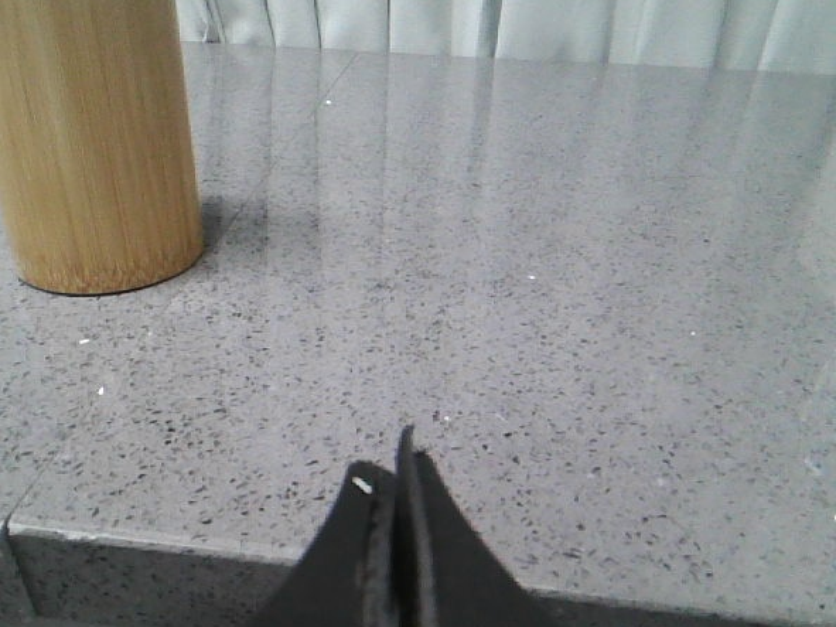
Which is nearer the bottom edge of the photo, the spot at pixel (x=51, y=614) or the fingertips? The spot at pixel (x=51, y=614)
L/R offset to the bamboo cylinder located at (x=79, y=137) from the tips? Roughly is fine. Left 4 inches
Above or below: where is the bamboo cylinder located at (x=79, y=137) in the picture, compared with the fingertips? Above
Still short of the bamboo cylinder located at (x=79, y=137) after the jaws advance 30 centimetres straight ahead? No
